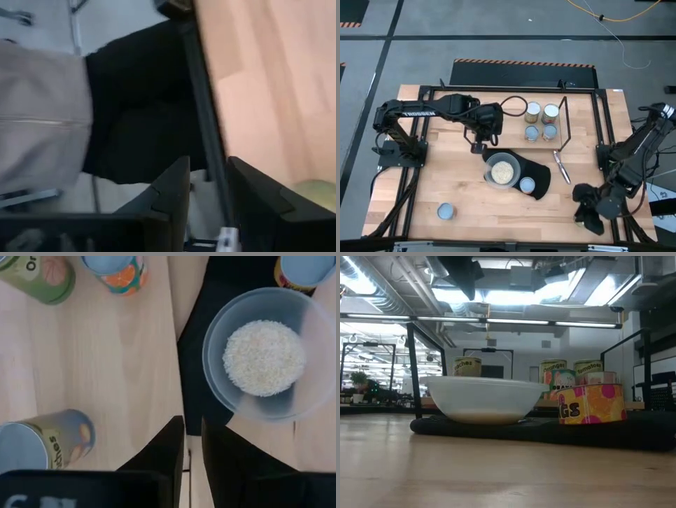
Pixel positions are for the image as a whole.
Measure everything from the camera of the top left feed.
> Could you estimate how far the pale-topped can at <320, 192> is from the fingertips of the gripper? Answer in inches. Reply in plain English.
The distance separating the pale-topped can at <320, 192> from the fingertips is 6.7 in.
